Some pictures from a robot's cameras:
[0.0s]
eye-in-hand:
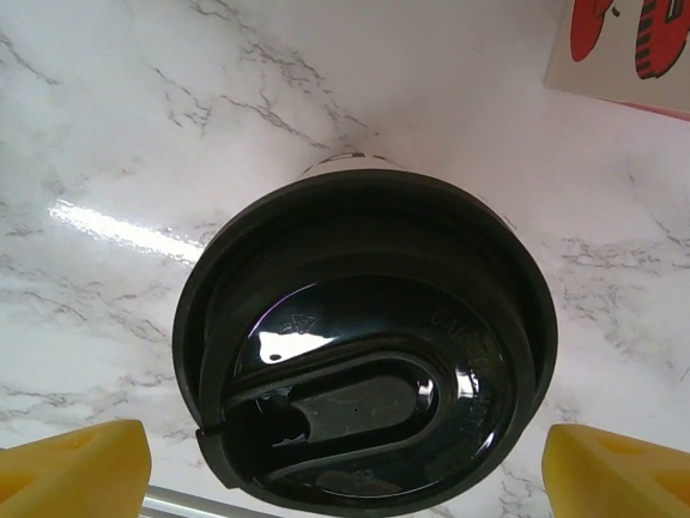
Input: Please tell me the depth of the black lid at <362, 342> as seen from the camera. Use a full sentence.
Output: The picture puts the black lid at <362, 342> at a depth of 9.3 cm.
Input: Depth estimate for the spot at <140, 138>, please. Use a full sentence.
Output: In camera coordinates, the spot at <140, 138> has a depth of 19.7 cm.
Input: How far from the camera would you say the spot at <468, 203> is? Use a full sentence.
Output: In this image, the depth of the spot at <468, 203> is roughly 9.6 cm.
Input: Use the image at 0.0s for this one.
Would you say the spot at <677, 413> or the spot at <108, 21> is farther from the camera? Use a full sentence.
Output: Depth comparison of the spot at <677, 413> and the spot at <108, 21>: the farther is the spot at <677, 413>.
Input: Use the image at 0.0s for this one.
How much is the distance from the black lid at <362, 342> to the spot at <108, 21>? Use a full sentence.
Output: The distance separating the black lid at <362, 342> and the spot at <108, 21> is roughly 16.8 cm.
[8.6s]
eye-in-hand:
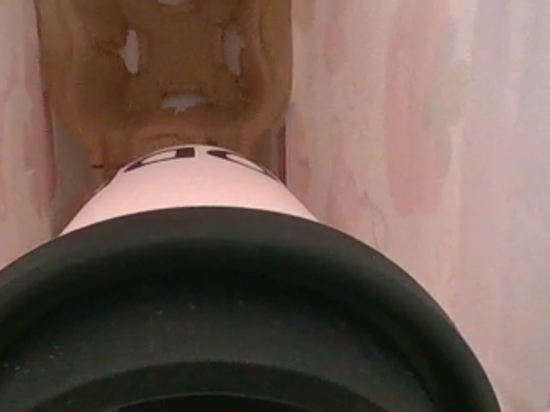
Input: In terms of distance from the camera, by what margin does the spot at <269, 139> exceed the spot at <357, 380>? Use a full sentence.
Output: The range offset of the spot at <269, 139> beyond the spot at <357, 380> is 25.3 cm.
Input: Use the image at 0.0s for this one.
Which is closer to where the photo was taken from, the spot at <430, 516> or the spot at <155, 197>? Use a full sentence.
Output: Out of the spot at <430, 516> and the spot at <155, 197>, closest to the camera is the spot at <155, 197>.
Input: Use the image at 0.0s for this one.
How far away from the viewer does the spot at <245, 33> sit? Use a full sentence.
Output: The estimated depth of the spot at <245, 33> from the camera is 18.2 cm.
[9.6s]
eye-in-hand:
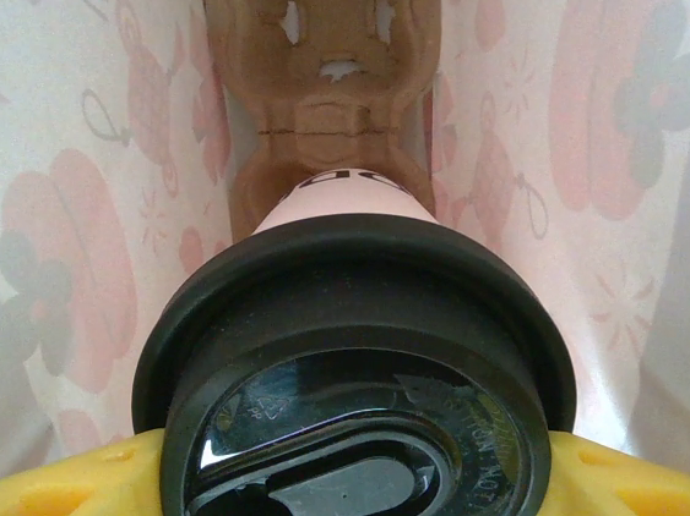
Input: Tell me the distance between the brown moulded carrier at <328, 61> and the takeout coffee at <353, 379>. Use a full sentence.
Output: The straight-line distance between the brown moulded carrier at <328, 61> and the takeout coffee at <353, 379> is 23.5 cm.
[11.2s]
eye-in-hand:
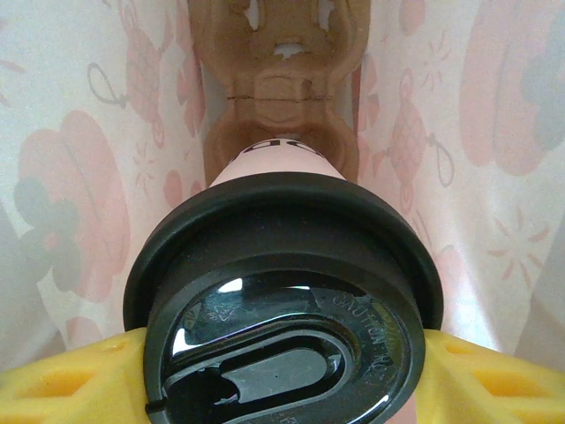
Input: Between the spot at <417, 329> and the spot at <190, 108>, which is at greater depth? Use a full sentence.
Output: From the camera's viewpoint, the farther of the spot at <417, 329> and the spot at <190, 108> is the spot at <190, 108>.
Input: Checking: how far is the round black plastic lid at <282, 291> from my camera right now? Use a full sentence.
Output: The round black plastic lid at <282, 291> sits 7.3 cm from the camera.
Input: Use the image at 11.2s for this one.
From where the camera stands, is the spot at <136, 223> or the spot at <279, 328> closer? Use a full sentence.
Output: In the comparison between the spot at <136, 223> and the spot at <279, 328>, the closer to the camera is the spot at <279, 328>.
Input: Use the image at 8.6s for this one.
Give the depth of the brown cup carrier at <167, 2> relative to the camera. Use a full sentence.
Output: The brown cup carrier at <167, 2> appears at a camera distance of 32.6 cm.
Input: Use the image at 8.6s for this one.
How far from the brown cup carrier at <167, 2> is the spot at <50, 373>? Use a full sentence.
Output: The direct distance between the spot at <50, 373> and the brown cup carrier at <167, 2> works out to 28.1 cm.
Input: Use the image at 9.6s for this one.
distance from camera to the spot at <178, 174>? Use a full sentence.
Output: Measured from the camera, the spot at <178, 174> is 18.4 cm away.
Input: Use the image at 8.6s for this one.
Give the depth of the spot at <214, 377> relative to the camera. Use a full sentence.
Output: From where the picture was taken, the spot at <214, 377> is about 6.9 cm away.
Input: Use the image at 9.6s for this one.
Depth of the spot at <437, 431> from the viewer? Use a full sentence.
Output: The camera is separated from the spot at <437, 431> by 7.7 cm.
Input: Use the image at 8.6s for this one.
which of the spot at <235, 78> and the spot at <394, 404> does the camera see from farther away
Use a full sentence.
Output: Between the spot at <235, 78> and the spot at <394, 404>, the greater distance from the camera belongs to the spot at <235, 78>.
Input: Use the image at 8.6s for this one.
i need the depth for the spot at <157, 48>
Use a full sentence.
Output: Along the camera's viewing axis, the spot at <157, 48> is 32.9 cm out.
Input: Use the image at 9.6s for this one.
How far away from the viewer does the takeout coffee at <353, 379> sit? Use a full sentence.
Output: The range from the camera to the takeout coffee at <353, 379> is 7.3 cm.
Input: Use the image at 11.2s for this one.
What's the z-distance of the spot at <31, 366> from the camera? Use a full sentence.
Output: The spot at <31, 366> is at a depth of 7.1 cm.
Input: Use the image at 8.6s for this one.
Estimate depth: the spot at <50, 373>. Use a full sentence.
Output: Measured from the camera, the spot at <50, 373> is 7.0 cm away.
